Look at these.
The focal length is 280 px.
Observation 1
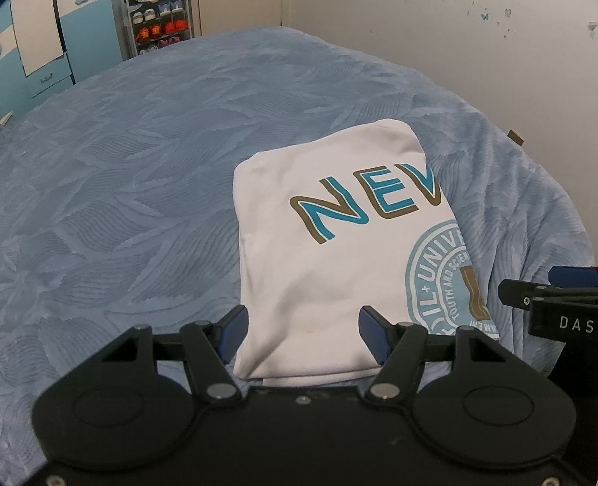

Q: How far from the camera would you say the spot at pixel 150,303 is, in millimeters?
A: 221 mm
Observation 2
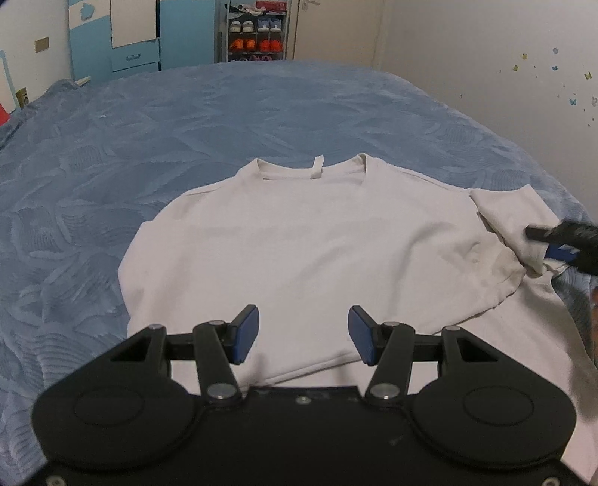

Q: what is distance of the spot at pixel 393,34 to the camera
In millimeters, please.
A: 1752 mm
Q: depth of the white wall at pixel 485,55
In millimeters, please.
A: 1093 mm
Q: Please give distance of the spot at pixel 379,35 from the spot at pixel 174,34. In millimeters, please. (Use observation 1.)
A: 1492 mm
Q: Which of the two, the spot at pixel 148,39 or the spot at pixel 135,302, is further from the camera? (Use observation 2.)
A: the spot at pixel 148,39
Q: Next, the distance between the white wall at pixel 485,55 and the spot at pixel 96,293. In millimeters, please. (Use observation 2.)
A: 2029 mm
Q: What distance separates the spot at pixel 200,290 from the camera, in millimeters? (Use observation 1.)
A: 234 mm
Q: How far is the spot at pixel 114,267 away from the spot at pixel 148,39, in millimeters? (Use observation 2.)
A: 1885 mm
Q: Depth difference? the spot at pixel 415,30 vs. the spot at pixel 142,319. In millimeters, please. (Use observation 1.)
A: 836 mm
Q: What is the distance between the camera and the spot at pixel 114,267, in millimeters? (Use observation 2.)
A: 248 mm
